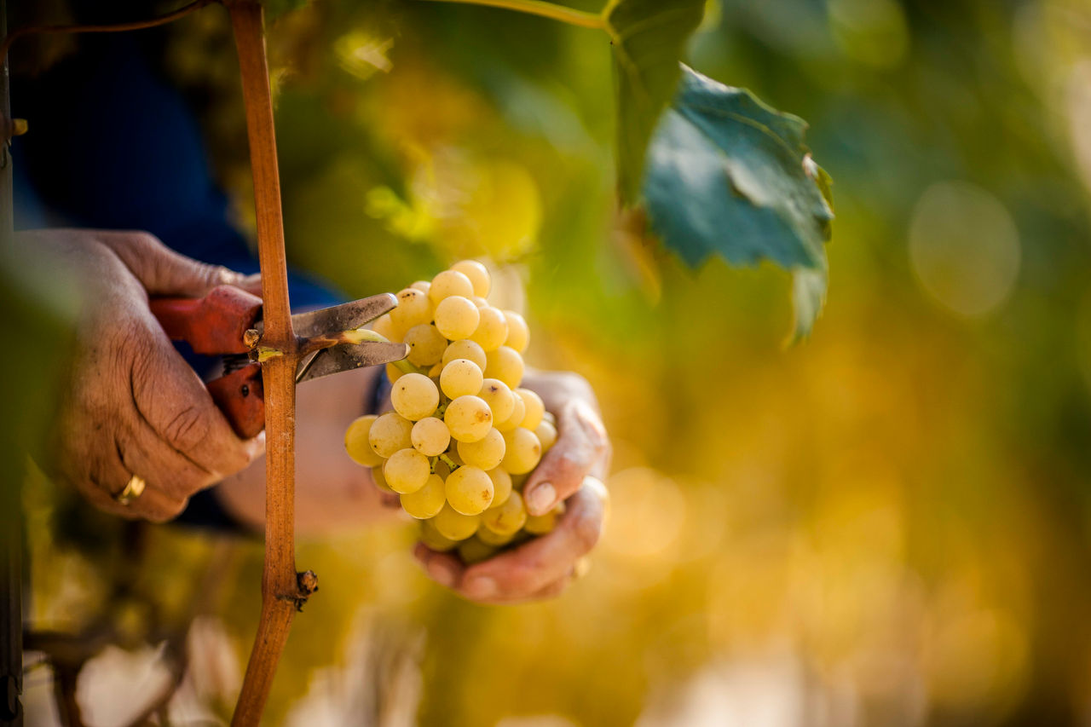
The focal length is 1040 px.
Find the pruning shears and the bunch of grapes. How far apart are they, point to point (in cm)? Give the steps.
Pruning shears: at (242, 337), depth ≈ 40.3 cm
Bunch of grapes: at (458, 417), depth ≈ 38.8 cm
Gap across the image ≈ 9.0 cm
Depth gap = 40.3 - 38.8 = 1.5 cm
Distance = sqrt(gap across the image^2 + depth gap^2) = sqrt(9.0^2 + 1.5^2) = 9.1 cm
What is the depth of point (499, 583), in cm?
49.8
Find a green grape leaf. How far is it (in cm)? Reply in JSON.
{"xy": [739, 187], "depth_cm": 41.5}
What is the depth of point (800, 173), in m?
0.421
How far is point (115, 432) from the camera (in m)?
0.413
